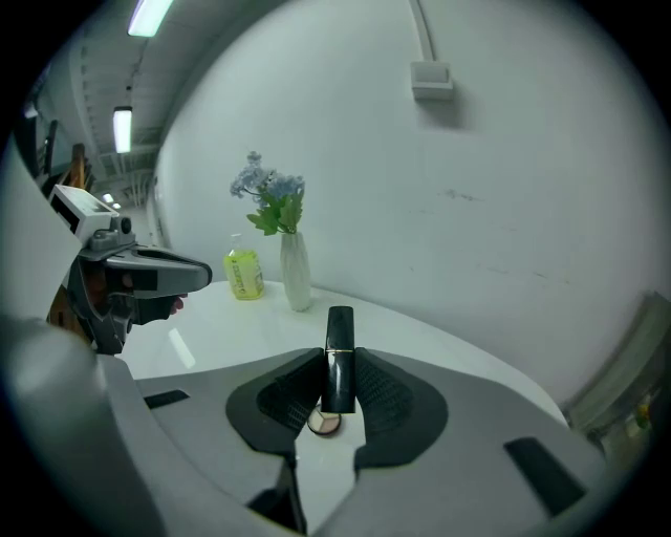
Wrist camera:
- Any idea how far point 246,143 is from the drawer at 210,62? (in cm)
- Not in the image
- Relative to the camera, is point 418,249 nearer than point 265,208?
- No
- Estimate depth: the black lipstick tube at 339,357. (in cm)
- 11.1 cm
